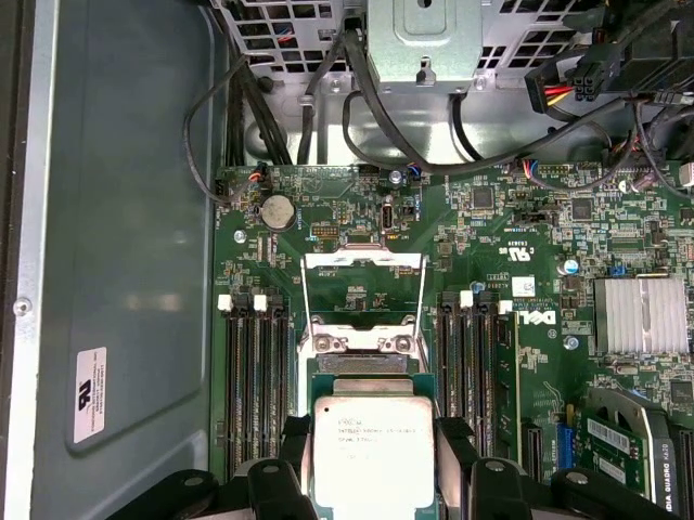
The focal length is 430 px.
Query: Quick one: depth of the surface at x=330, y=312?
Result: roughly 10 in
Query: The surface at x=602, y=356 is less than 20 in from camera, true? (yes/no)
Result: yes
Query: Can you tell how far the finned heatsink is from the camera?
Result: roughly 9 in
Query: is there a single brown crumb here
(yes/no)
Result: no
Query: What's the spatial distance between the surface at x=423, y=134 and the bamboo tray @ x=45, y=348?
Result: not in the image
